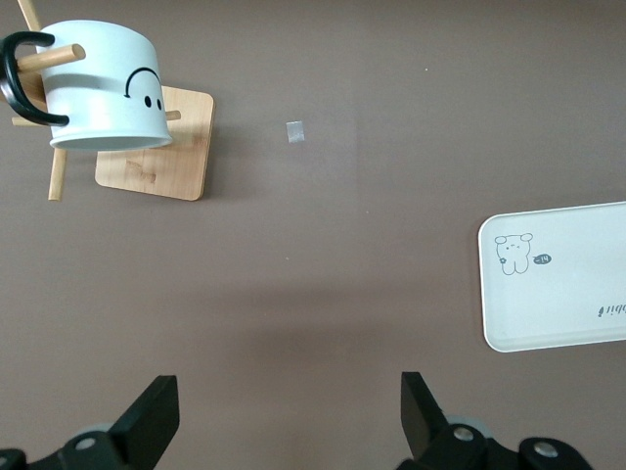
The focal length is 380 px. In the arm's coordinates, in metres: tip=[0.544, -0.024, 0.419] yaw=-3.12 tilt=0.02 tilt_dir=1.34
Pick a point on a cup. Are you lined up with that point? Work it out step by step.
Cup: pixel (103, 97)
Where the gripper would land: (311, 249)
Gap right in the image ≈ -0.147 m
Gap up in the image ≈ 0.157 m
Image right, in the arm's axes = (cos(yaw), sin(yaw)) = (cos(-3.12), sin(-3.12)) = (-1.000, -0.022)
Image up, in the arm's axes = (-sin(yaw), cos(yaw)) = (0.022, -1.000)
Move = gap right × image right + gap up × image up = -0.147 × (-1.000, -0.022) + 0.157 × (0.022, -1.000) = (0.150, -0.154) m
Target = tip + move = (0.544, -0.024) + (0.150, -0.154) = (0.694, -0.178) m
Length of the move = √(0.150² + (-0.154)²) = 0.215 m
Lined up (within 0.02 m)? 0.215 ≥ 0.02, so no
